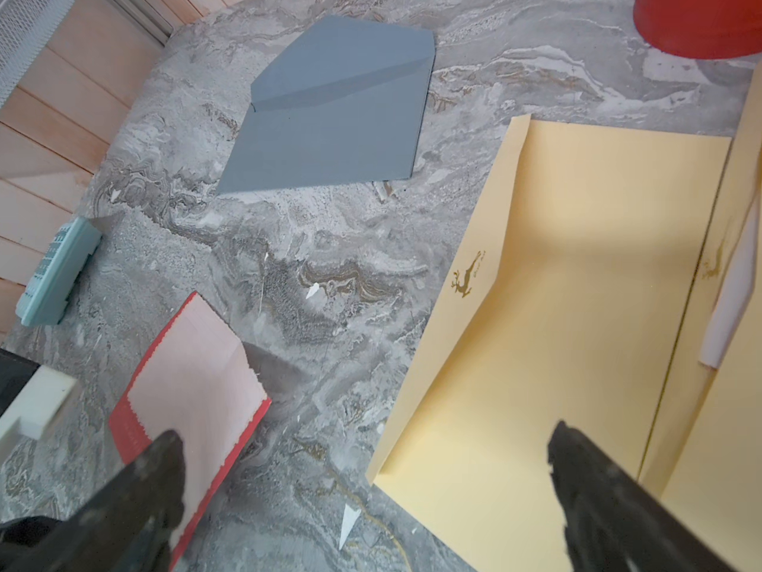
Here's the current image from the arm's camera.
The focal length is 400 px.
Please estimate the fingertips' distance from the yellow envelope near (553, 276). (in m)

0.155 meters.

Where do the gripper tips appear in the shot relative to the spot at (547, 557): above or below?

Above.

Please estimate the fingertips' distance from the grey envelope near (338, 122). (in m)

0.302 meters.

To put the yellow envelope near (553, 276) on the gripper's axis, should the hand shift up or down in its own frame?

Down.

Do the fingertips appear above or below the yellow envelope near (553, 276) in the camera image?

Below.

